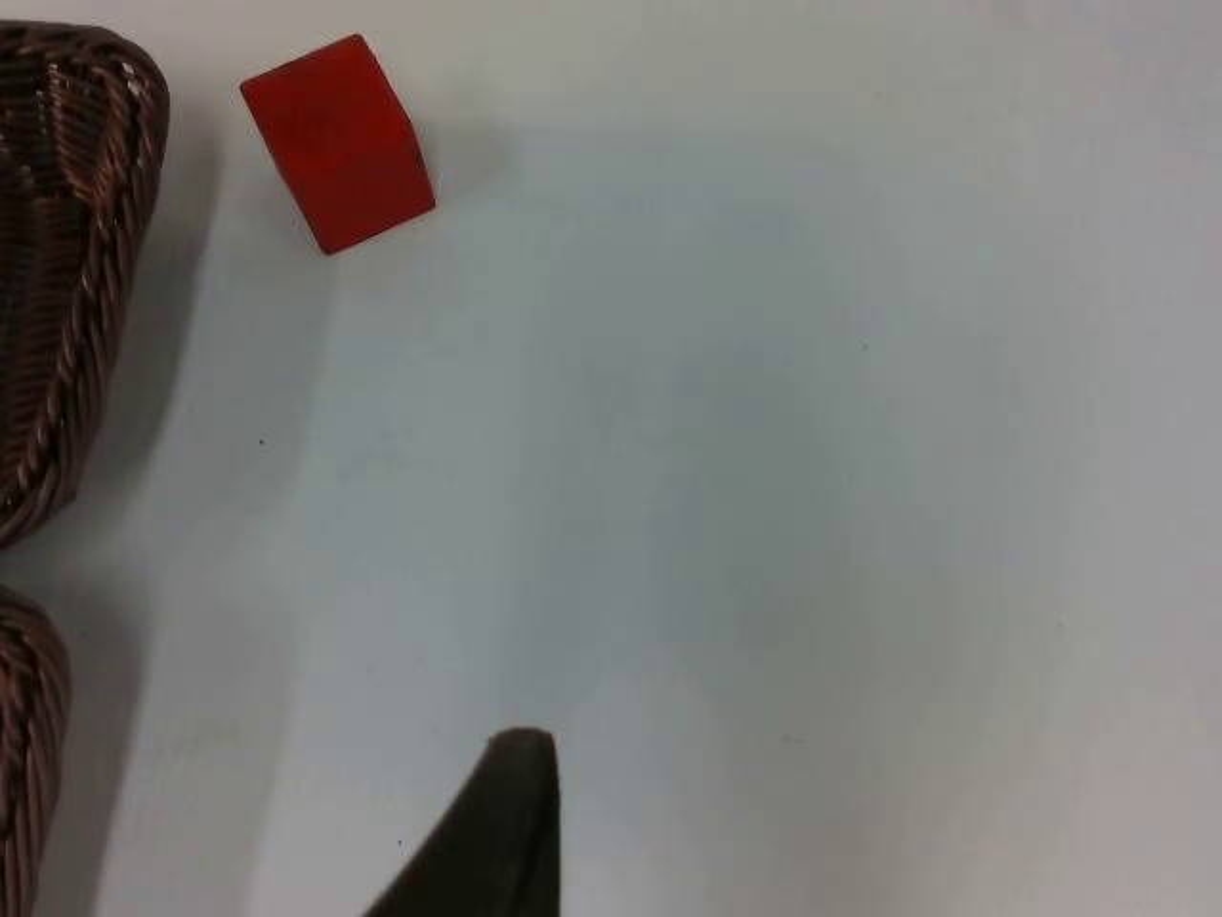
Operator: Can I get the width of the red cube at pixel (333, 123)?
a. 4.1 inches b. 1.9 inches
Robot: b
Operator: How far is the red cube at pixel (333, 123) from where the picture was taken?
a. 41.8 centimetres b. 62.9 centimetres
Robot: a
